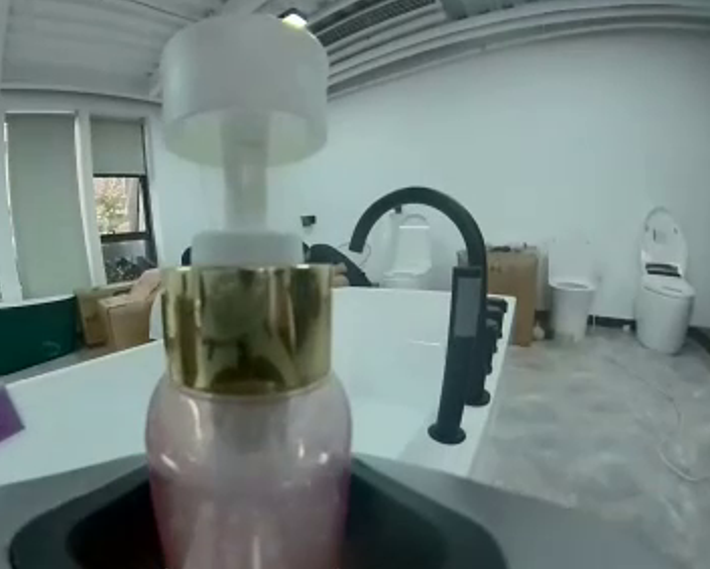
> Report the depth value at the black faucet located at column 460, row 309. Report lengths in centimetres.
32 cm
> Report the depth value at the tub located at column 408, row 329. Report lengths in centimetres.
122 cm
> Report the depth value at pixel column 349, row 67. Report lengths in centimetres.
277 cm
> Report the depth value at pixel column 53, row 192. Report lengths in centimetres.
204 cm
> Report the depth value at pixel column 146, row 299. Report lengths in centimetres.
190 cm
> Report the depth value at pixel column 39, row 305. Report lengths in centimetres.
155 cm
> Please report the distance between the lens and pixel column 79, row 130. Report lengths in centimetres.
218 cm
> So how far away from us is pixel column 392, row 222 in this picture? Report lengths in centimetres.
327 cm
